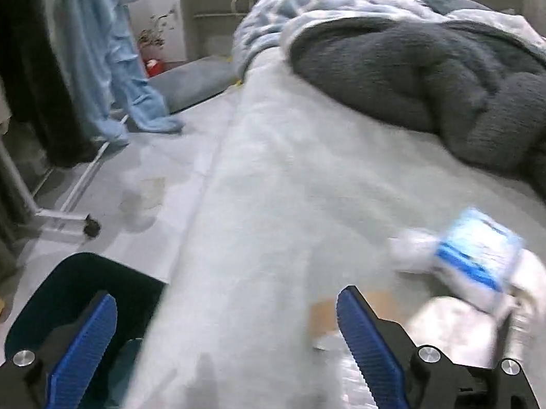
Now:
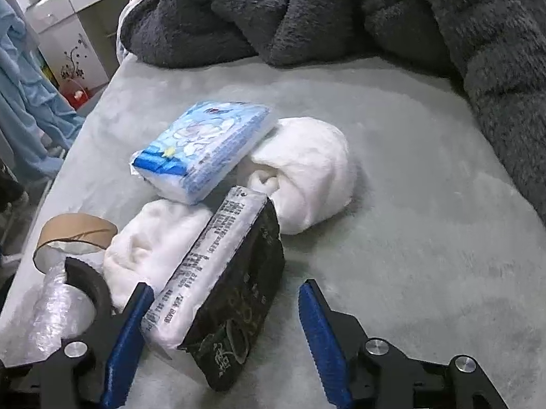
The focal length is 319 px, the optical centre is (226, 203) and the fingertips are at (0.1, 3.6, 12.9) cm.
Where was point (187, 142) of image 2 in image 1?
[486, 255]
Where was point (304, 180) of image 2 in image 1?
[542, 310]
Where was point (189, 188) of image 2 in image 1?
[494, 302]
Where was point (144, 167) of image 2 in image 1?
[451, 262]
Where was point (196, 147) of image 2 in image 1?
[495, 263]
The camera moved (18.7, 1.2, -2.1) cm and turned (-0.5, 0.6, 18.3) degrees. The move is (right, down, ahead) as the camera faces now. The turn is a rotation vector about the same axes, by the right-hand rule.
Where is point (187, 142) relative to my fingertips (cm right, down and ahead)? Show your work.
In image 1: (486, 255)
Lens distortion: too large to triangulate
Depth by eye ≈ 17.2 cm
Right of the camera = (x - centre x) * depth / focal length = (187 - 226) * 17.2 / 319 = -2.1 cm
Down from the camera = (y - centre y) * depth / focal length = (142 - 203) * 17.2 / 319 = -3.3 cm
From the fingertips = (right, down, depth) - fingertips = (-2.1, -3.3, 17.2) - (0.1, 3.6, 12.9) = (-2.2, -6.9, 4.3) cm
Would closing now pinch that exact spot? no
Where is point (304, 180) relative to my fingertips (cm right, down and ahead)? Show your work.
In image 1: (542, 310)
Lens distortion: too large to triangulate
Depth by eye ≈ 14.8 cm
Right of the camera = (x - centre x) * depth / focal length = (304 - 226) * 14.8 / 319 = 3.6 cm
Down from the camera = (y - centre y) * depth / focal length = (180 - 203) * 14.8 / 319 = -1.1 cm
From the fingertips = (right, down, depth) - fingertips = (3.6, -1.1, 14.8) - (0.1, 3.6, 12.9) = (3.5, -4.7, 1.9) cm
Would closing now pinch that exact spot? no
